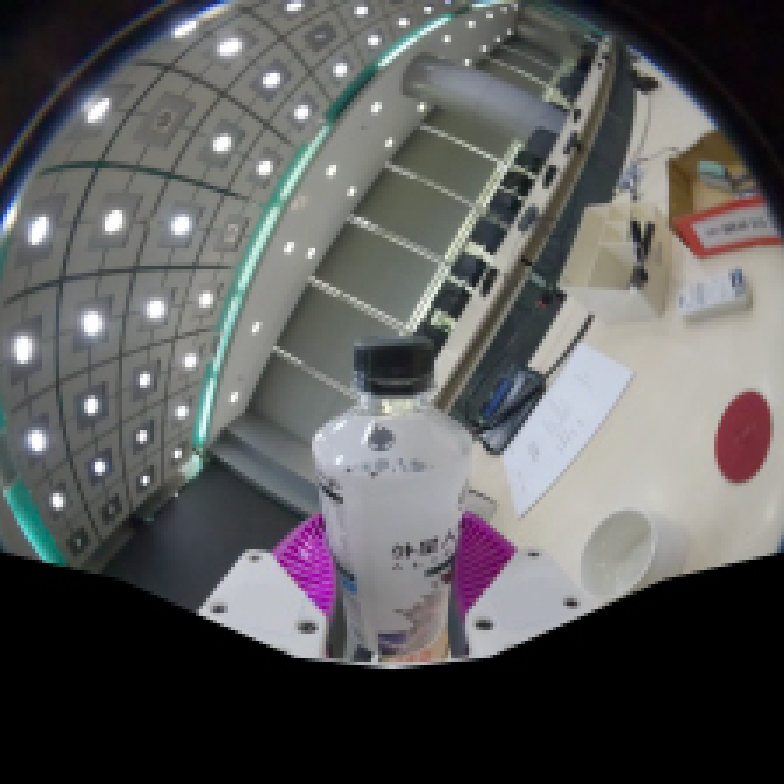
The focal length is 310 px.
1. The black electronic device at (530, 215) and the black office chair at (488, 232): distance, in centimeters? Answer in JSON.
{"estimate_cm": 317.6}
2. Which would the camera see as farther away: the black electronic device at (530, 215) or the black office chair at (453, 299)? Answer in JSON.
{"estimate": "black office chair"}
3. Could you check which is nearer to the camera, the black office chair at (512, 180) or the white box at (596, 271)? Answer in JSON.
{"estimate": "white box"}
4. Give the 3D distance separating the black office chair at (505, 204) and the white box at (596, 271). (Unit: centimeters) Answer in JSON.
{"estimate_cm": 516.9}
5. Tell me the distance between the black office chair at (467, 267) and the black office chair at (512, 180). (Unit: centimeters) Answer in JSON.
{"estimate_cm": 220.4}
